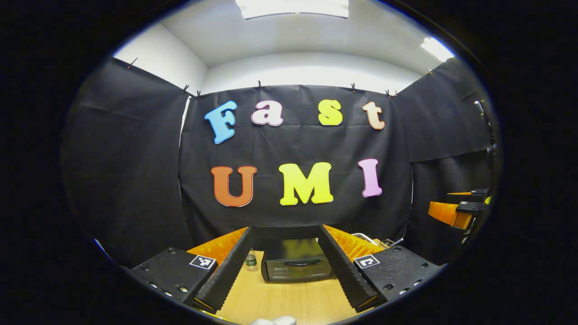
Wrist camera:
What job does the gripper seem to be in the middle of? No clear task is under way, though the open gripper is facing a dark box-like object on the table.
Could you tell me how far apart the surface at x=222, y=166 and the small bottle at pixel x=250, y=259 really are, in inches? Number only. 23.7
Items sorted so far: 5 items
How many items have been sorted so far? 5 items
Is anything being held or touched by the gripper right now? Nothing that I can see.
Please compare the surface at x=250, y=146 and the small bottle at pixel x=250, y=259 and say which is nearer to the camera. small bottle at pixel x=250, y=259
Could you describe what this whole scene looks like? A fisheye view shows a wooden table with a dark box-like object and a small bottle on it, seen between two gripper fingers with black-and-white markers. Behind it, black curtains hang with big colorful letters spelling "Fast UMI". Bright ceiling lights shine above a white wall.
